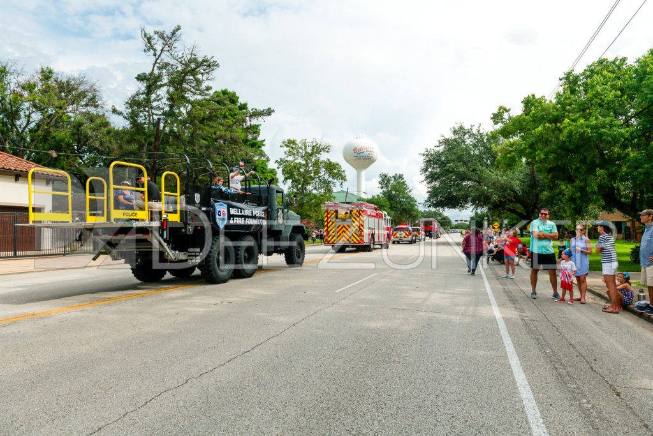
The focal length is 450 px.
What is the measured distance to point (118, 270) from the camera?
51.5 ft

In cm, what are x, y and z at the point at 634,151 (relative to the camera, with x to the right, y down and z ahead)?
(1152, -248, 1675)

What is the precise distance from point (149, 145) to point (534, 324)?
3430 centimetres

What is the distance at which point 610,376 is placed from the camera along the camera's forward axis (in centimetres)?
466

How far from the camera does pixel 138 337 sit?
6.00 meters

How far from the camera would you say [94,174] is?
971 centimetres

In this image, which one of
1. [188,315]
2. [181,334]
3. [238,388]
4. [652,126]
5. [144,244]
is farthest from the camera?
[652,126]

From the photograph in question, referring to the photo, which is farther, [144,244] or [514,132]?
[514,132]

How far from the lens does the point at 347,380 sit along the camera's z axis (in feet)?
14.5

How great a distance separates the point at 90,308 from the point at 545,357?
287 inches

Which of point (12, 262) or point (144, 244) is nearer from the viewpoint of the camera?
point (144, 244)

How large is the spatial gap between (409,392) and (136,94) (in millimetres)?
36055

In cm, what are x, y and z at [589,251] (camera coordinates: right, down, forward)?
(534, 67, 910)

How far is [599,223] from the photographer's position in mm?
8492

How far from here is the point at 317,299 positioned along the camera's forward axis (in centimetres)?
910

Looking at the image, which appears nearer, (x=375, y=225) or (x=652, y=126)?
(x=652, y=126)

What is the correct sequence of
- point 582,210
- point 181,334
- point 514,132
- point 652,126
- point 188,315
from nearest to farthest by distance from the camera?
point 181,334 < point 188,315 < point 652,126 < point 582,210 < point 514,132

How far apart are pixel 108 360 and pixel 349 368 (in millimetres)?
2672

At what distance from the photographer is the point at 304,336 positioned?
611 centimetres

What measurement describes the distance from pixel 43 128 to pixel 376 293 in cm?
3761

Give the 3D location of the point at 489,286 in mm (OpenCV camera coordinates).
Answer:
(4371, 1830, 12031)

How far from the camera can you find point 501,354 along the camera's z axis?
536 cm

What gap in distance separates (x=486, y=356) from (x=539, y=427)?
6.20 ft
